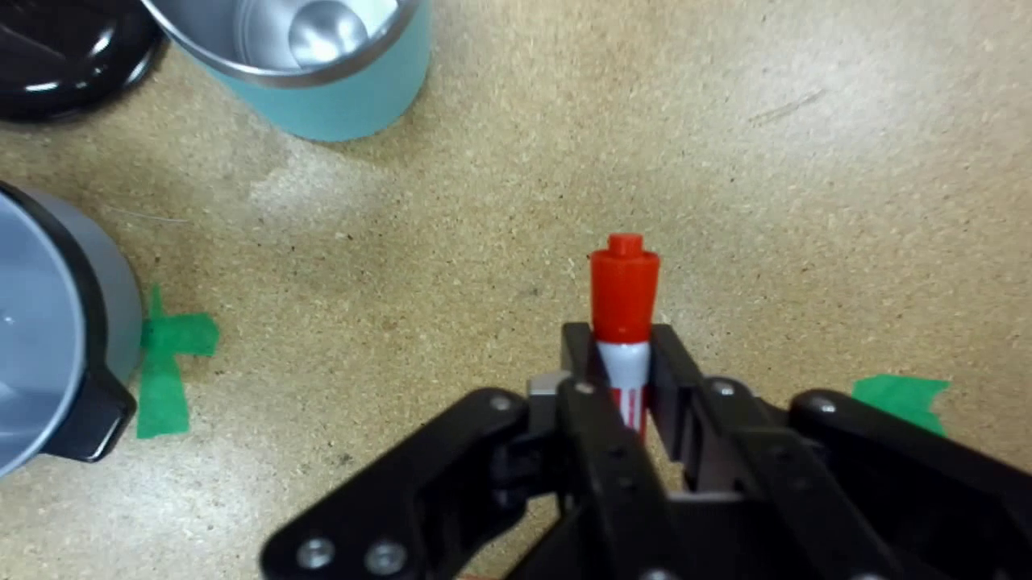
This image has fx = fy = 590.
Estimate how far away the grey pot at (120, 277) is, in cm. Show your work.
Physical size ≈ 10.0 cm
Edges: (71, 206), (71, 457)
Apparent size = 457 - 206 = 251 px
Distance = focal length · physical size / apparent size = 590 · 10.0 / 251 = 23.5 cm
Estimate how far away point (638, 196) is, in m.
0.300
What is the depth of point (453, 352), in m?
0.294
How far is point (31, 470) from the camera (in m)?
0.272
